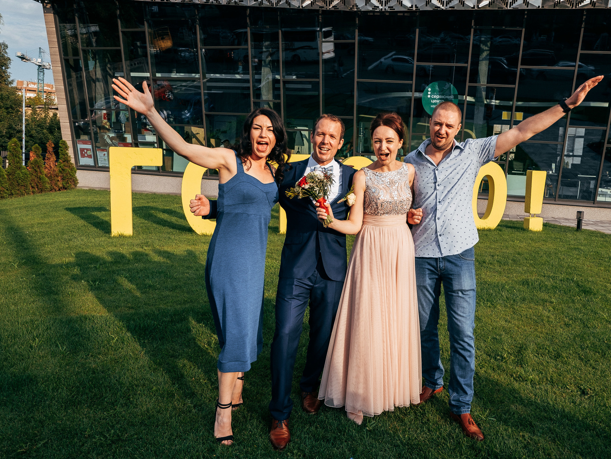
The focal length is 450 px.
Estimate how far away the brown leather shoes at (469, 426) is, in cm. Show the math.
Edges: (450, 412), (483, 440)
Actual size ~ 24.6 cm
Size in the image = sqrt((483 - 450)**2 + (440 - 412)**2) = 43 px
Distance = focal length * actual size / size in the image = 450 * 24.6 / 43 = 257.4 cm
